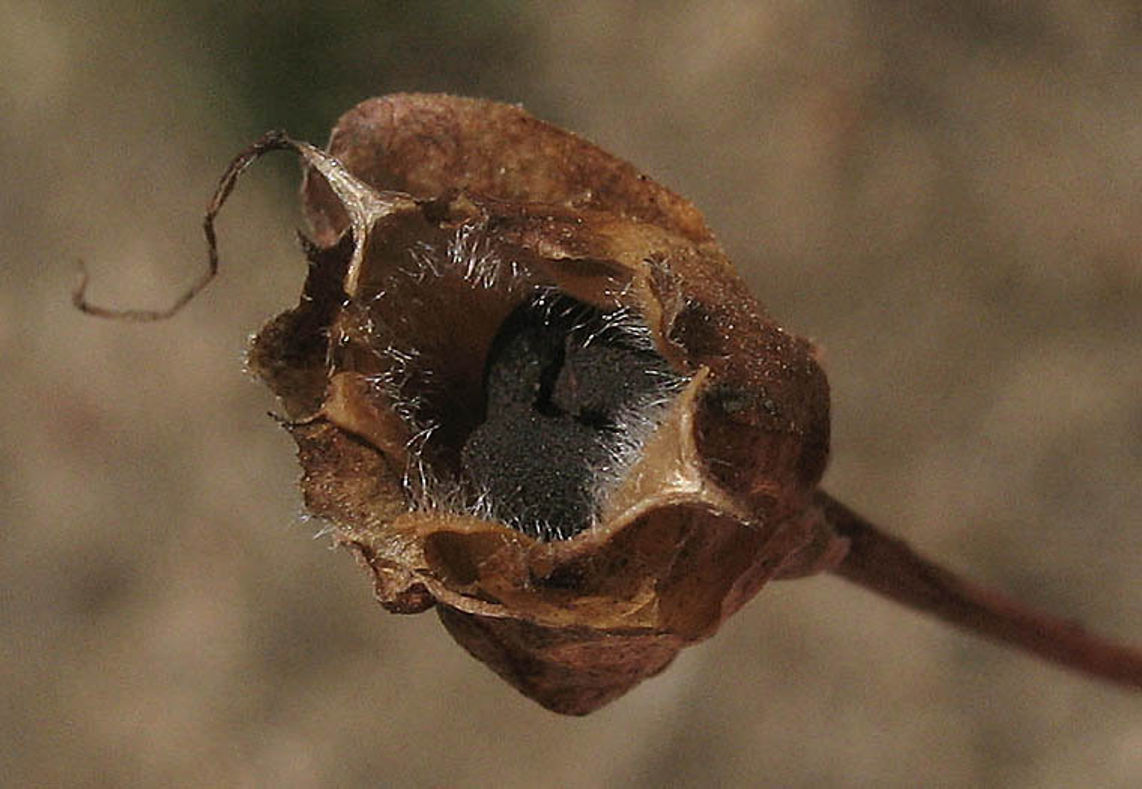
For this image, determine the depth of the black seed mass at [558, 412].
a. 0.5 inches b. 1.3 inches c. 0.8 inches
Answer: b
For this image, determine the depth of the spot at [496, 586].
a. 0.5 inches b. 1.2 inches
Answer: b
For this image, determine the depth of the spot at [356, 334].
a. 2.5 inches b. 1.2 inches c. 5.1 inches d. 10.4 inches
Answer: b
For this image, determine the depth of the spot at [800, 460].
a. 1.3 inches b. 2.3 inches
Answer: a
For this image, determine the depth of the dried seed capsule at [562, 411].
a. 3.4 inches b. 2.1 inches c. 5.7 inches d. 1.3 inches
Answer: d
